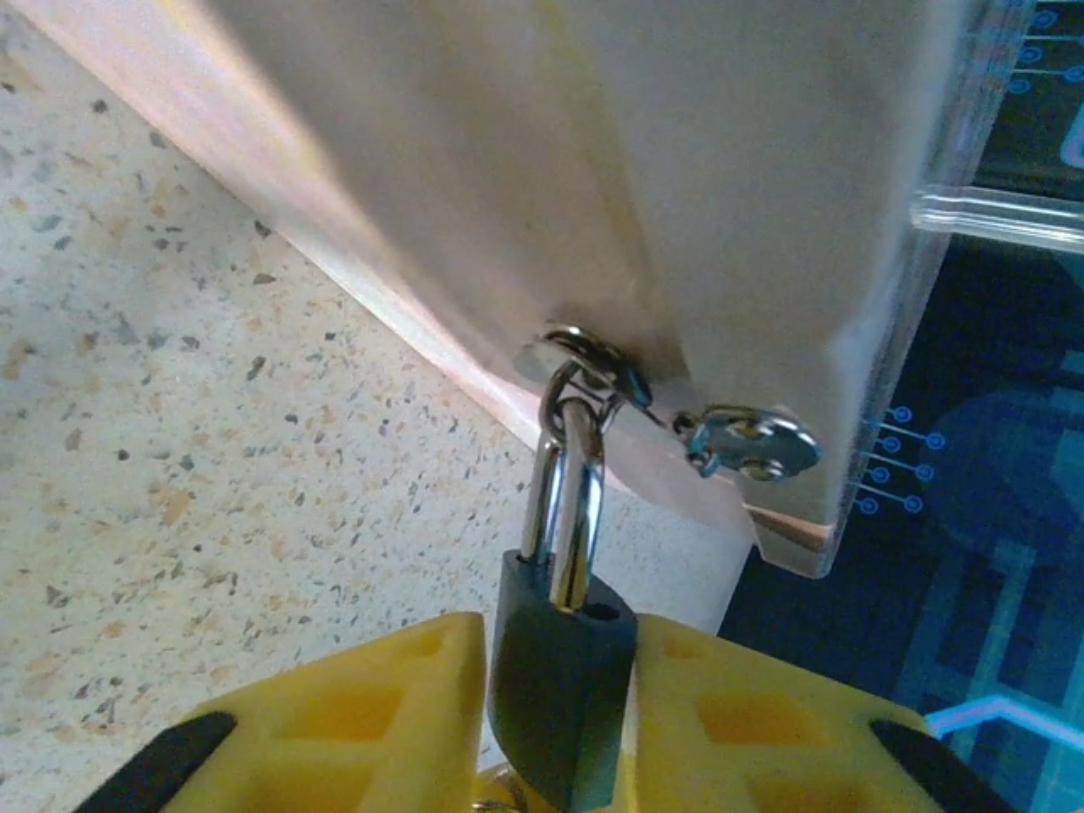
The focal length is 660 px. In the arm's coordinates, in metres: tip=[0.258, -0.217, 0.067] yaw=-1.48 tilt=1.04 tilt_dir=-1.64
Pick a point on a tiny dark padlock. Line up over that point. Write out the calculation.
Tiny dark padlock: pixel (564, 669)
Going straight down, the gripper lands at: (278, 501)
Offset right in the picture ~ -0.008 m, after correcting for the viewing angle (in raw pixels, the point is right of the landing spot)
Offset up in the picture ~ 0.010 m, after correcting for the viewing angle (in raw pixels, the point is below the landing spot)
Picture right, in the arm's axes = (cos(yaw), sin(yaw)) = (cos(-1.48), sin(-1.48)) = (0.091, -0.996)
Picture up, in the arm's axes = (-sin(yaw), cos(yaw)) = (0.996, 0.091)
Move = offset right * picture right + offset up * picture up = -0.008 * (0.091, -0.996) + 0.010 * (0.996, 0.091) = (0.009, 0.009) m
Target = tip + move = (0.258, -0.217) + (0.009, 0.009) = (0.267, -0.208) m
Distance to move = sqrt(0.009**2 + 0.009**2) = 0.013 m
Lined up before moving (within 0.02 m)? 0.013 < 0.02, so yes
